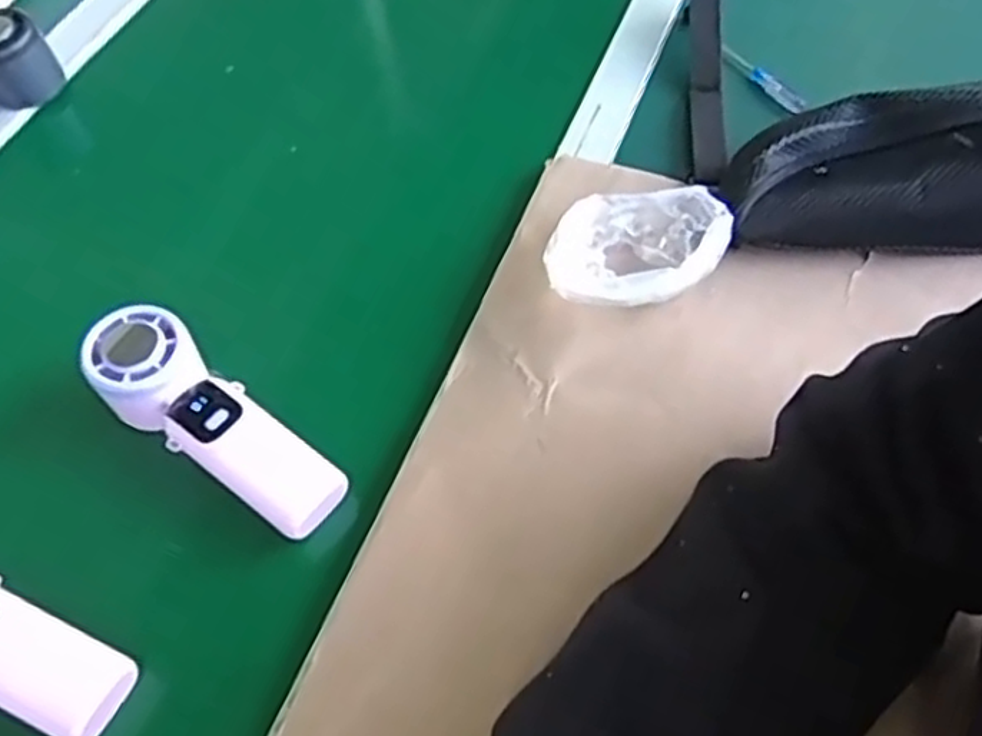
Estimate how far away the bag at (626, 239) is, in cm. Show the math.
Endpoints: (542, 257), (731, 240)
Real size: about 11.8 cm
Apparent size = sqrt((731 - 542)^2 + (257 - 240)^2) = 190 px
Focal length: about 910 px
Depth = focal length * real size / apparent size = 910 * 11.8 / 190 = 56.5 cm
